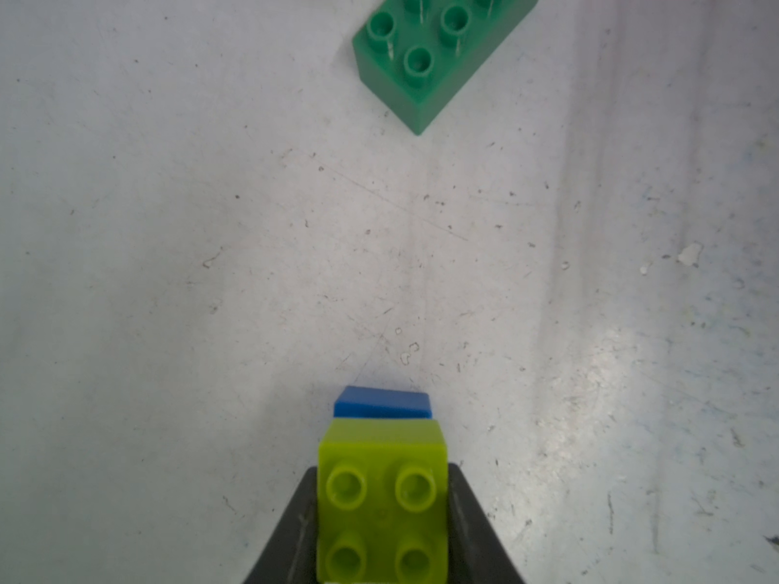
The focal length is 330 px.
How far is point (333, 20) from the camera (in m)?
0.116
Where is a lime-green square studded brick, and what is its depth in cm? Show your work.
Location: (381, 459)
Opposite edges: (318, 501), (447, 501)
Span in pixels = 447 - 318 = 129 px
Physical span ≈ 2.9 cm
Depth = focal length * physical span / span in pixels = 330 * 2.9 / 129 = 7.4 cm
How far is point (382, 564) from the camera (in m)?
0.072
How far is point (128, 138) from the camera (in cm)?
12.0
